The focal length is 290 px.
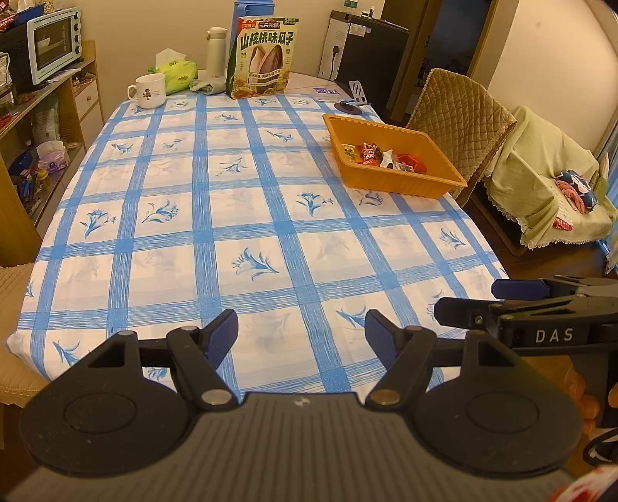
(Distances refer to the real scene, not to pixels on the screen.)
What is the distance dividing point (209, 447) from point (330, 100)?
925mm

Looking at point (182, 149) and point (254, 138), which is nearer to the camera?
point (182, 149)

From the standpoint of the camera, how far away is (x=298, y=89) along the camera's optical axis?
2.820ft

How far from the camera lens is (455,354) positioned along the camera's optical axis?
8.3cm

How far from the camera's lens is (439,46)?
3035mm

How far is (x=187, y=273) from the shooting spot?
0.342 metres

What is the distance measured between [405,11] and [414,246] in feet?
9.816

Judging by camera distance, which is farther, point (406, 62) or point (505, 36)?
point (406, 62)

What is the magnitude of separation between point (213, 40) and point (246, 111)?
0.365 m

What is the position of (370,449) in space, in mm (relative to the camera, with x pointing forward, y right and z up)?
(44, 13, -39)

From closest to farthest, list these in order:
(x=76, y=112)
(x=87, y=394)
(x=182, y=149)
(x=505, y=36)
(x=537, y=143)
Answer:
1. (x=87, y=394)
2. (x=182, y=149)
3. (x=76, y=112)
4. (x=505, y=36)
5. (x=537, y=143)

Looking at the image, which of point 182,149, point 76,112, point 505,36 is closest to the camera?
point 182,149

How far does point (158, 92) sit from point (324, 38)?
103.7 cm

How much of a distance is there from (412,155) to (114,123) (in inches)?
29.08

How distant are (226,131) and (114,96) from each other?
1.178m

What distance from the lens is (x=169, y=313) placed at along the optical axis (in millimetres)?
302

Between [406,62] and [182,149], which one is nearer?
[182,149]

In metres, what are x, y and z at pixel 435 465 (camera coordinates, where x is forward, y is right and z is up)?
(0.037, 0.025, -0.040)

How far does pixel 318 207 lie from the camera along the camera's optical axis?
1.530 feet

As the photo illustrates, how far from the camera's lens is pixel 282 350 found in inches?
11.79

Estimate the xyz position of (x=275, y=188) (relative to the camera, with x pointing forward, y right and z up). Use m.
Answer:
(0.483, -0.044, 0.095)

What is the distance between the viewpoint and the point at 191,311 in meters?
0.310

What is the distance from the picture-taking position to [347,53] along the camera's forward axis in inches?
41.20
